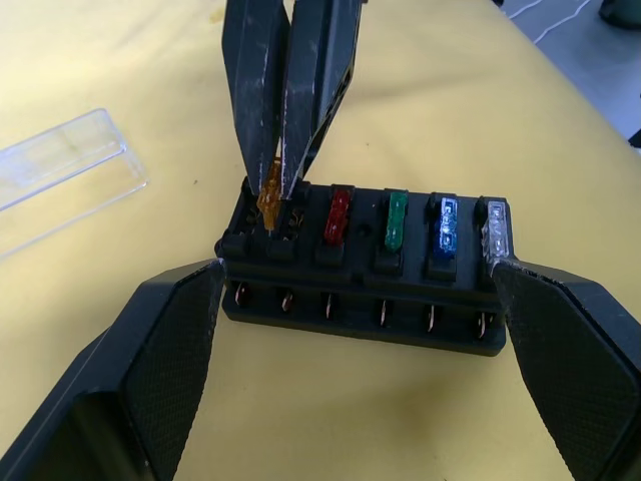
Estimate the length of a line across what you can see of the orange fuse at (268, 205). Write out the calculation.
Actual size ≈ 1.8 cm
Edges: (268, 171), (268, 231)
Size in the image = 231 - 171 = 60 px
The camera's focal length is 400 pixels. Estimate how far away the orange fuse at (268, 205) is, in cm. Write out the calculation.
Depth = focal length * actual size / size in the image = 400 * 1.8 / 60 = 12.0 cm
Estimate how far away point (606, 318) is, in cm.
6.5
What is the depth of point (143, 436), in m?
0.062
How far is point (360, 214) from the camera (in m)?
0.127
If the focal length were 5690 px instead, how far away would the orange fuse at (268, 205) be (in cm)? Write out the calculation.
Depth = focal length * actual size / size in the image = 5690 * 1.8 / 60 = 170.7 cm
